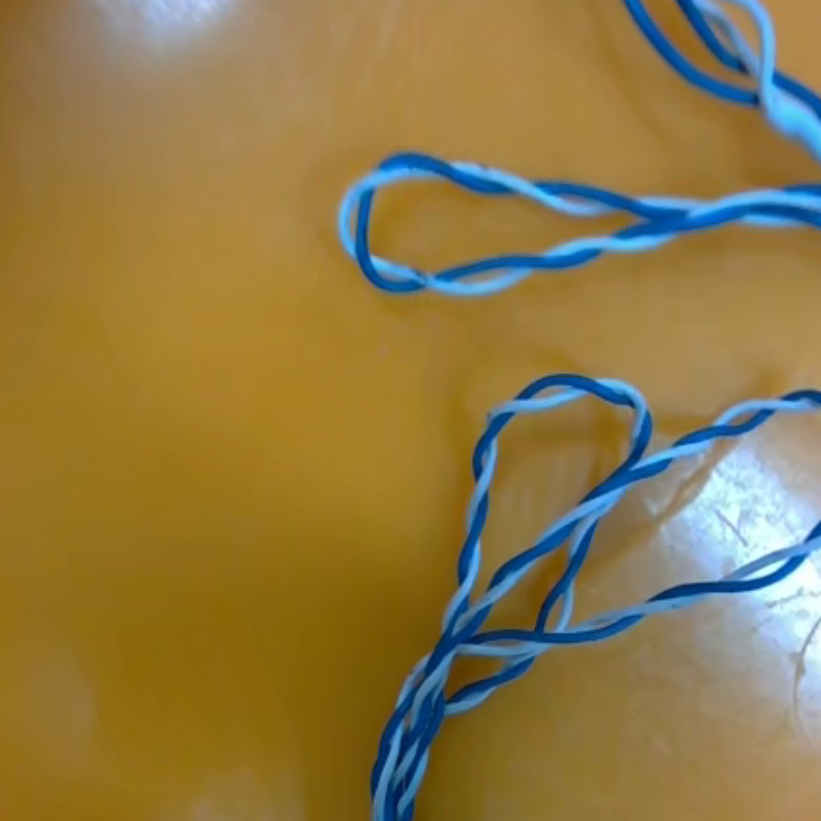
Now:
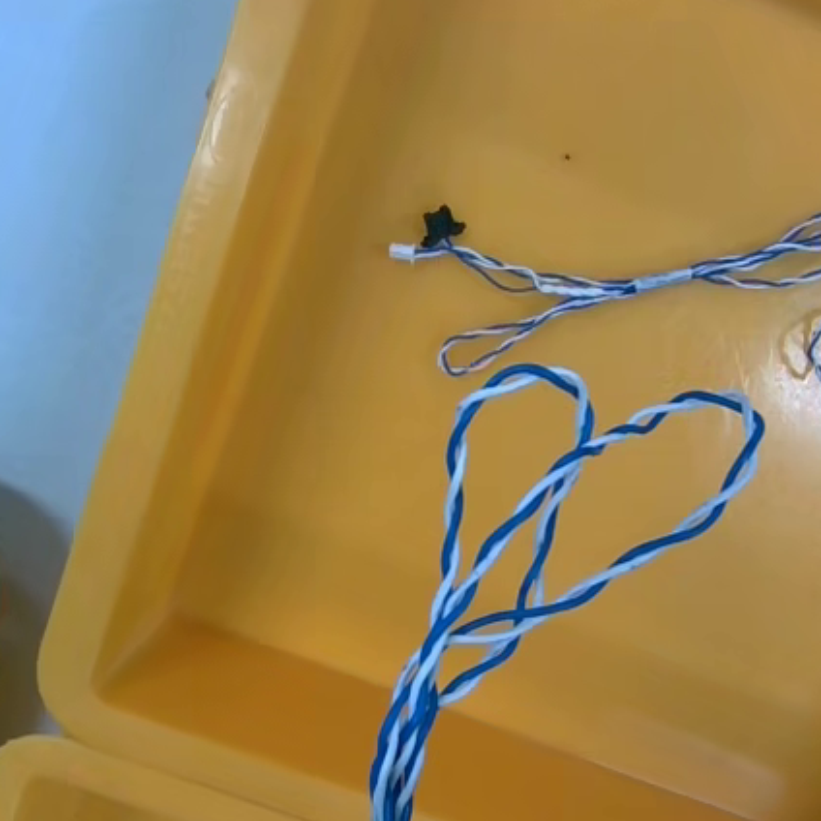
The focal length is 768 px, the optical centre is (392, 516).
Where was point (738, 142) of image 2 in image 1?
out of view
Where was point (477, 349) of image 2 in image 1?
[477, 233]
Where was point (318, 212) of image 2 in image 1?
out of view
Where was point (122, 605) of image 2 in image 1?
out of view
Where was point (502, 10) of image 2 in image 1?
out of view
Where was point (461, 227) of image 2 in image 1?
out of view
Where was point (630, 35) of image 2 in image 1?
out of view
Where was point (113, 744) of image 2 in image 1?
out of view
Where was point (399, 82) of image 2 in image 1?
out of view
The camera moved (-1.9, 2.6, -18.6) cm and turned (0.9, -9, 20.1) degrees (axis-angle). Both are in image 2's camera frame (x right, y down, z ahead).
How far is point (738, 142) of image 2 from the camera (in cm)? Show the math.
Match in image 1: out of view, so can't triangulate
Depth by eye: about 24.7 cm
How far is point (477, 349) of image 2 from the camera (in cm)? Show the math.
Match in image 1: (477, 233)
Lens distortion: small
Without the rotation = (477, 233) rotated by (-0.9, 9, -20.1) degrees = (495, 208)
Disparity in y = 208 - 349 = -141 px
Pixels from centre = 208 - 516 = -308 px
Depth = (focal length * move down - pixels from centre * move ahead) / disparity = (768 * 2.6 - (-308) * (-18.6)) / (-141) = (1996.8 - 5728.8) / (-141) = -3732 / (-141) = 26.5 cm
